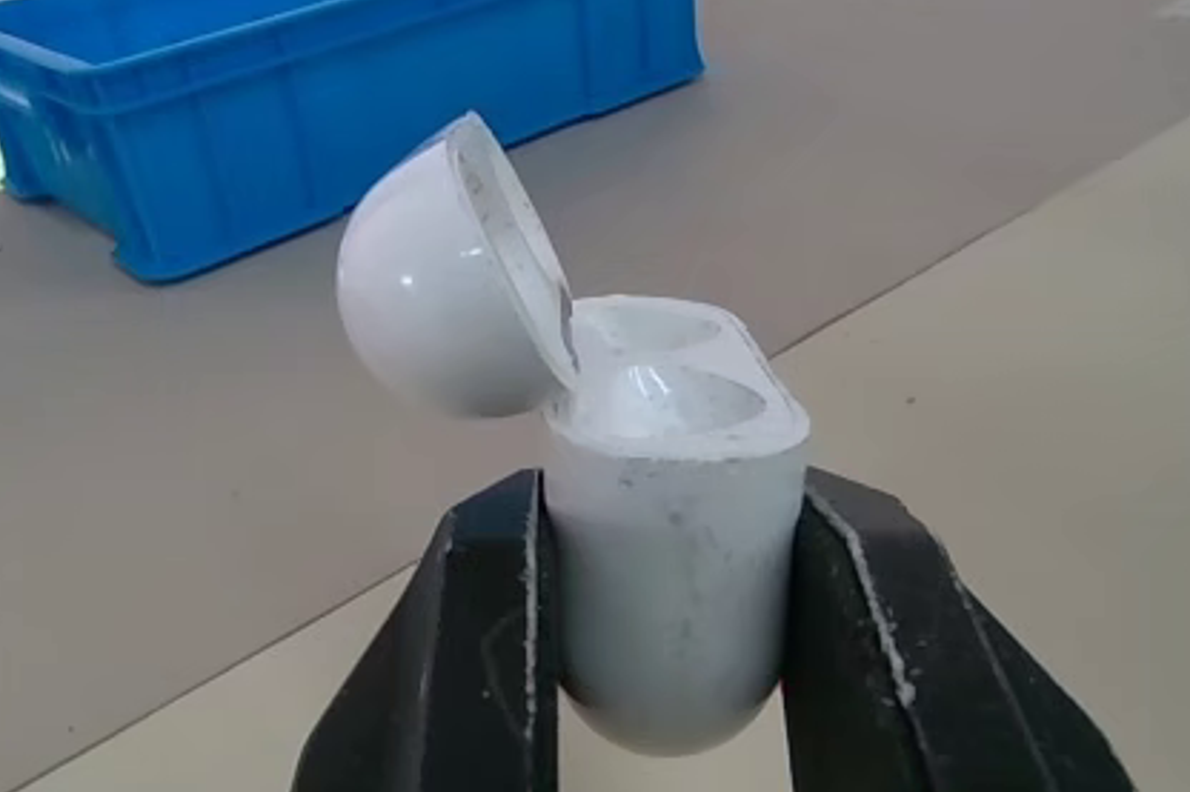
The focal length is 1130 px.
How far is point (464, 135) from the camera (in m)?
0.081
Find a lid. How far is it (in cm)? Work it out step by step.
Location: (453, 298)
Endpoints: (391, 172), (512, 413)
Span in the image = √((512 - 391)² + (413 - 172)²) = 270 px
True span ≈ 2.0 cm
Depth = focal length · true span / span in the image = 1130 · 2.0 / 270 = 8.4 cm
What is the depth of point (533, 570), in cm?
7.5
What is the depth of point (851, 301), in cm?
34.0
